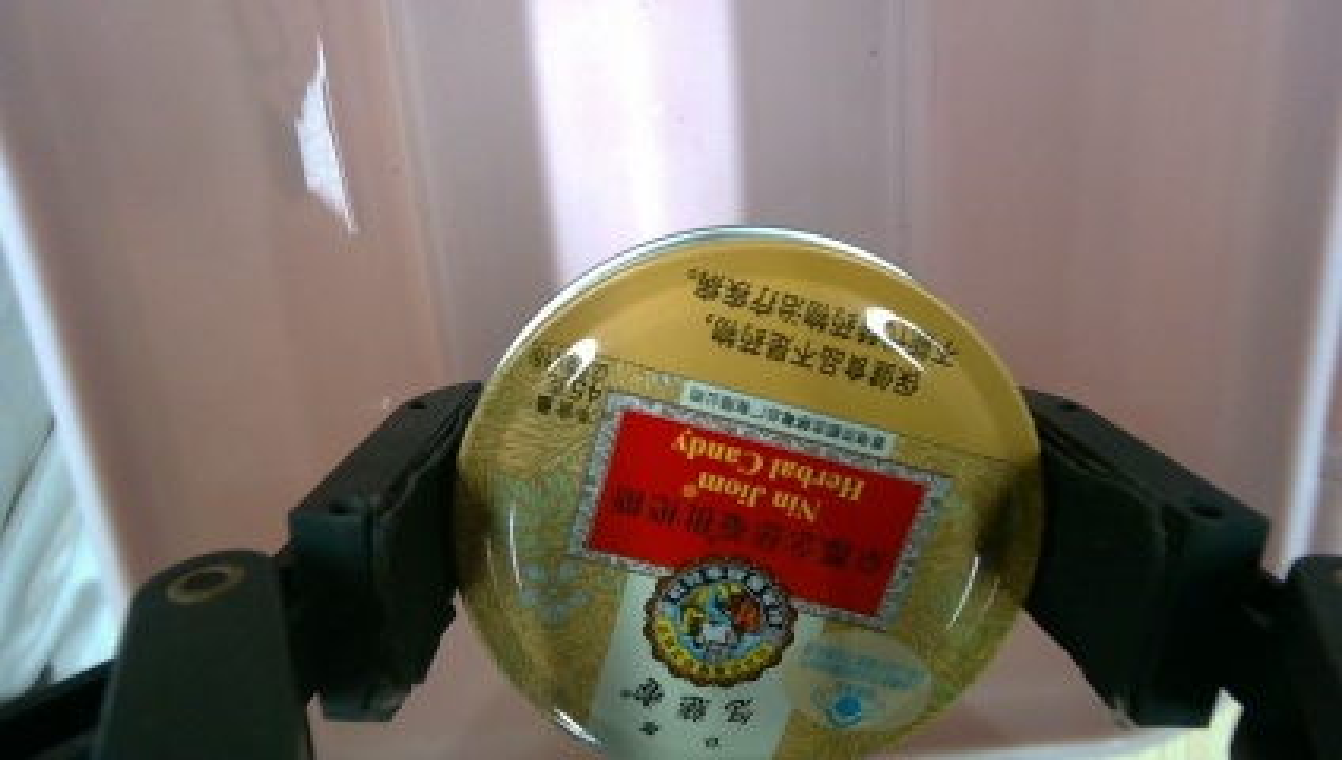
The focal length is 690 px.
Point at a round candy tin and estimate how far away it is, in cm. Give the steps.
Position in the image: (748, 520)
Opposite edges: (457, 492), (1039, 492)
Span in the image = 1039 - 457 = 582 px
Actual span ≈ 6.0 cm
Depth = focal length · actual span / span in the image = 690 · 6.0 / 582 = 7.1 cm
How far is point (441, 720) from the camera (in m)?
0.240
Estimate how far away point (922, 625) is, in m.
0.072
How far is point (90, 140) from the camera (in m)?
0.191
